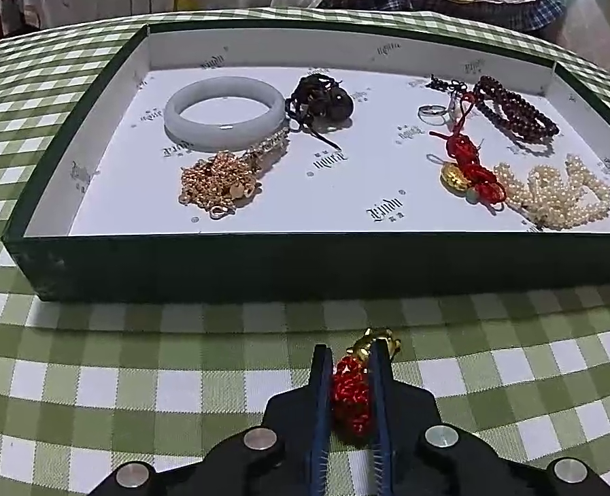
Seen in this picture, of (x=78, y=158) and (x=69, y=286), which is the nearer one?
(x=69, y=286)

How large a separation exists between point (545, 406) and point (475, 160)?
0.127m

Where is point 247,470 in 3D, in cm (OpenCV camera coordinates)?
(-1.2, 4.1, 6.9)

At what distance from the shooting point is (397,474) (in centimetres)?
7.0

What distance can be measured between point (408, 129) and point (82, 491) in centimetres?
23.4

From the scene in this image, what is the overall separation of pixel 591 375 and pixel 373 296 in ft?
0.310

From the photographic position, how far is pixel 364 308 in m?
0.148

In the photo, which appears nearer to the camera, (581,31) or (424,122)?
(424,122)

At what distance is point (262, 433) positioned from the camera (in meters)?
0.079

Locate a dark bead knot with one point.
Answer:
(319, 105)

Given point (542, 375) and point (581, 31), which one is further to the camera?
point (581, 31)

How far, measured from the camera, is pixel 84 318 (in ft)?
0.447

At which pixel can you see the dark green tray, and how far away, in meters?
[347,268], 0.134 meters

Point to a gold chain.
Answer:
(221, 186)

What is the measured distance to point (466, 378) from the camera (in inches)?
5.12

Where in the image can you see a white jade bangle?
(224, 113)

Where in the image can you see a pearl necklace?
(561, 196)

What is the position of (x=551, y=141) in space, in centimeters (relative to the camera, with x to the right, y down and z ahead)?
(17.0, -7.6, 24.8)

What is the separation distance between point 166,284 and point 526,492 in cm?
11.9

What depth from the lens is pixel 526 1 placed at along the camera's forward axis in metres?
1.011

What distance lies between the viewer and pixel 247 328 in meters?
0.140

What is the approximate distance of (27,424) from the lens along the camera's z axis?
10.6cm
